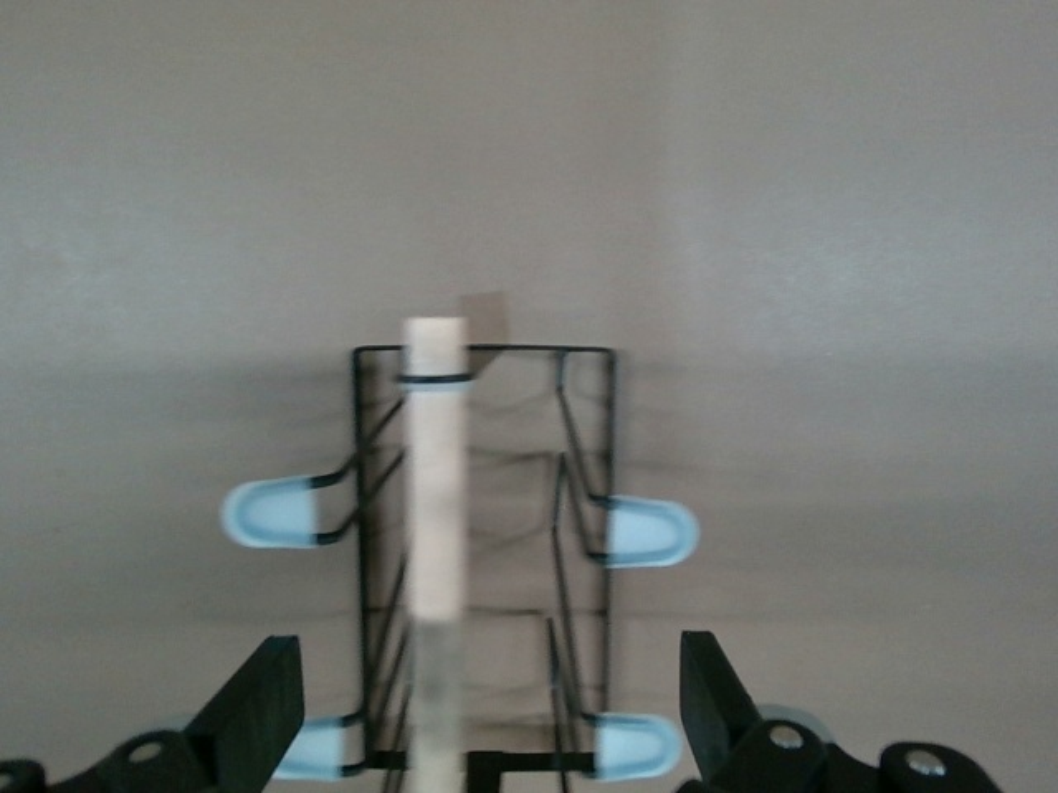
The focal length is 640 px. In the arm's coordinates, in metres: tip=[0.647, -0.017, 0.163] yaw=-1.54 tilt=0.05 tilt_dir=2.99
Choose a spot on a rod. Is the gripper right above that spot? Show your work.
Rod: pixel (438, 547)
Where the gripper would land: (516, 482)
Gap right in the image ≈ -0.015 m
Gap up in the image ≈ 0.022 m (as if seen from straight overhead; perspective puts the point's pixel below the landing spot)
Image right, in the arm's axes = (cos(yaw), sin(yaw)) = (cos(-1.54), sin(-1.54)) = (0.031, -1.000)
Image up, in the arm's axes = (-sin(yaw), cos(yaw)) = (1.000, 0.031)
Move = gap right × image right + gap up × image up = -0.015 × (0.031, -1.000) + 0.022 × (1.000, 0.031) = (0.022, 0.016) m
Target = tip + move = (0.647, -0.017) + (0.022, 0.016) = (0.669, -0.001) m
Distance to move = √(0.022² + 0.016²) = 0.027 m
Lined up (within 0.02 m)? 0.027 ≥ 0.02, so no
